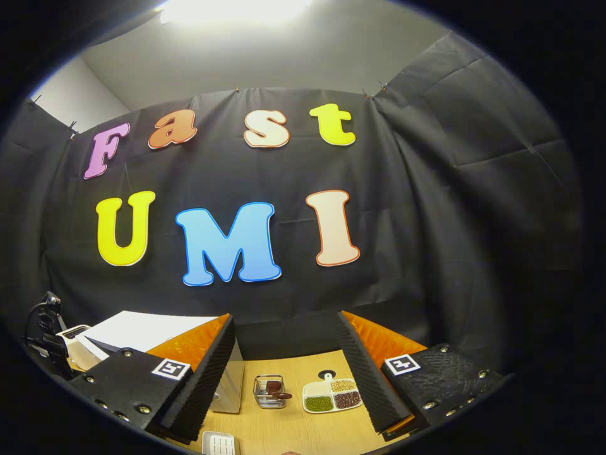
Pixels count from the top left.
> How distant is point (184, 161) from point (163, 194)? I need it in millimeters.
I get 170 mm.
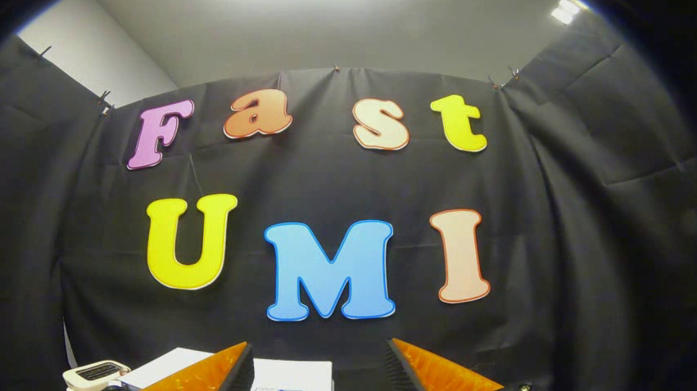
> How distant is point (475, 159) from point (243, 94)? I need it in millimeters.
I get 871 mm.
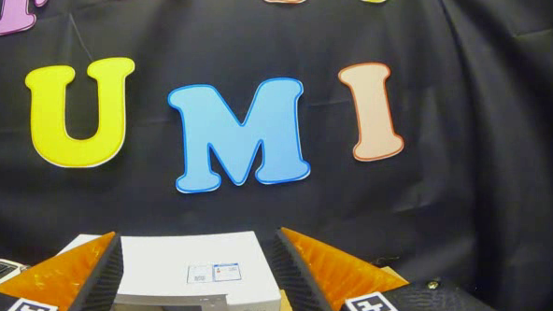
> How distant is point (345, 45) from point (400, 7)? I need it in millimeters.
I get 302 mm.
